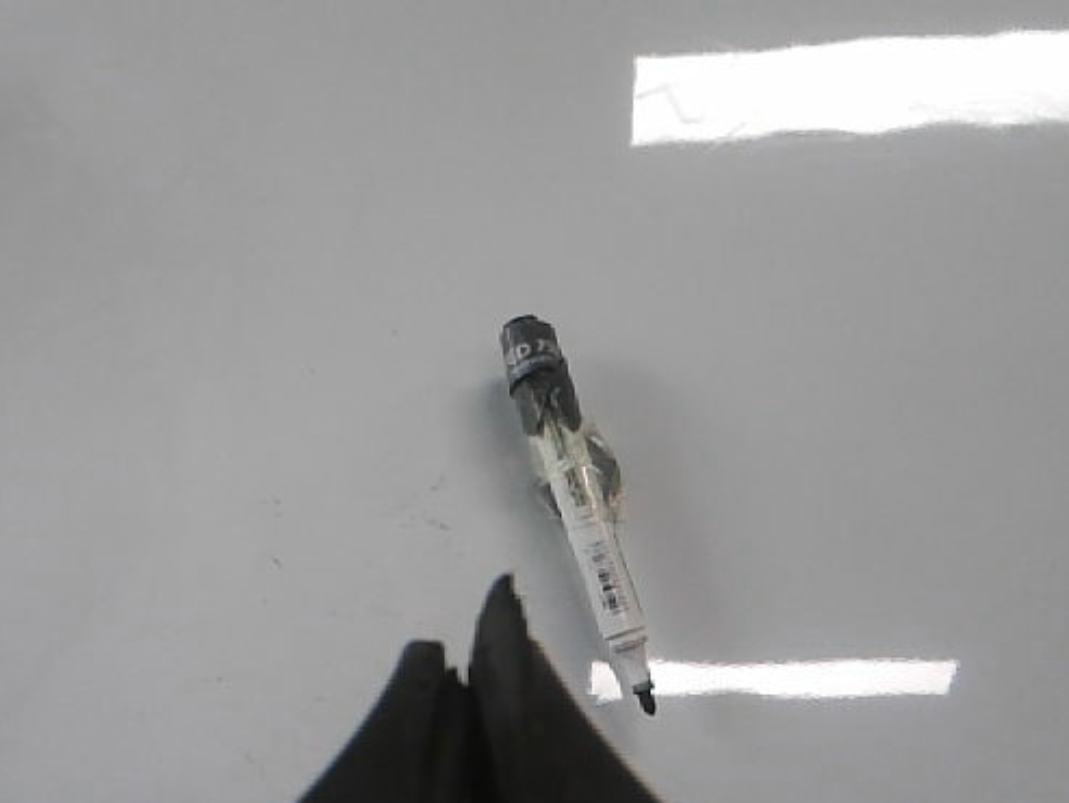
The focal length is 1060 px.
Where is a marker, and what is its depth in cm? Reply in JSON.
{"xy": [573, 461], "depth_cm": 35.1}
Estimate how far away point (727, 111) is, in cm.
40.4
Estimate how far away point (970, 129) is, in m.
0.398
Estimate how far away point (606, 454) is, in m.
0.365
